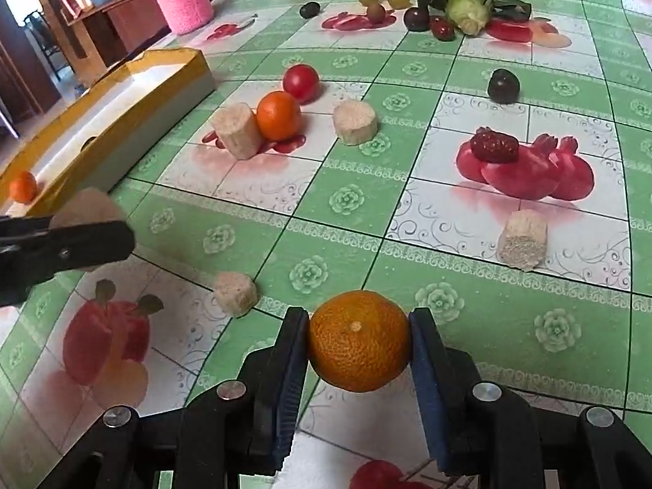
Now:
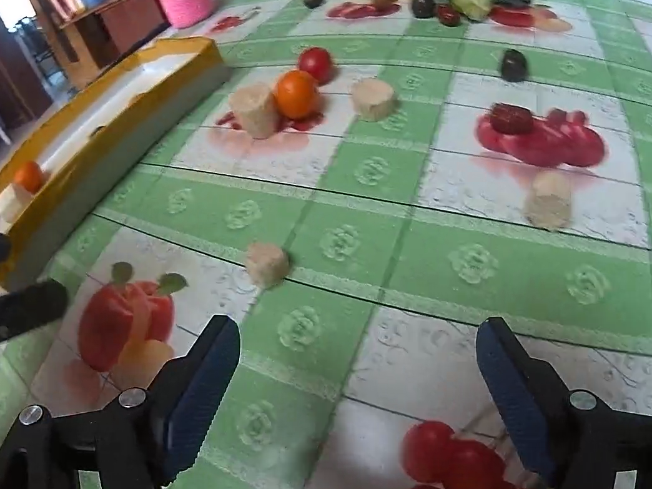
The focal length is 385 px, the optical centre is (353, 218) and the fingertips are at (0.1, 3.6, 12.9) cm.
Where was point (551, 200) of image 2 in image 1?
[524, 240]
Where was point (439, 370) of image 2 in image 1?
[394, 413]
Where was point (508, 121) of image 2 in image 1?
[490, 149]
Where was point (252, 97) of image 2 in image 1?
[233, 119]
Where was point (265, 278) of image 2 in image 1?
[233, 307]
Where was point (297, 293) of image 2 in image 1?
[263, 324]
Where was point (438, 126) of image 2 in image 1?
[420, 152]
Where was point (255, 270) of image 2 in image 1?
[223, 298]
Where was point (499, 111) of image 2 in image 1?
[482, 138]
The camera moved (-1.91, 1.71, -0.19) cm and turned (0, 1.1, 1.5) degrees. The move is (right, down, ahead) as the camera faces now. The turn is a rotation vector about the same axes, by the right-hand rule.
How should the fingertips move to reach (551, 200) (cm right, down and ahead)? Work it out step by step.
In image 1: (524, 240)
Lens distortion: too large to triangulate
Estimated depth: about 16.5 cm
Right of the camera: about 9.4 cm
Down from the camera: about -0.8 cm
Offset = (right, down, depth) - fingertips = (9.4, -0.8, 16.5) - (0.1, 3.6, 12.9) = (9.3, -4.4, 3.6) cm
Between the fingers? no
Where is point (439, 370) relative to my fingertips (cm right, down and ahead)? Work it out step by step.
In image 1: (394, 413)
Lens distortion: large, but it mostly cancels out here
Corrected for the turn = (394, 413) rotated by (0, -1.1, -1.5) degrees = (392, 412)
Parallax in x = 392 - 439 = -47 px
Pixels from centre = 392 - 353 = 39 px
Depth = (focal length * move right - pixels from centre * move ahead) / parallax = (385 * (-1.91) - 39 * (-0.19)) / (-47) = (-735.35 - (-7.41)) / (-47) = -727.94 / (-47) = 15.5 cm
Right of the camera: about 3.8 cm
Down from the camera: about 6.6 cm
Offset = (right, down, depth) - fingertips = (3.8, 6.6, 15.5) - (0.1, 3.6, 12.9) = (3.7, 3.0, 2.6) cm
Between the fingers? no
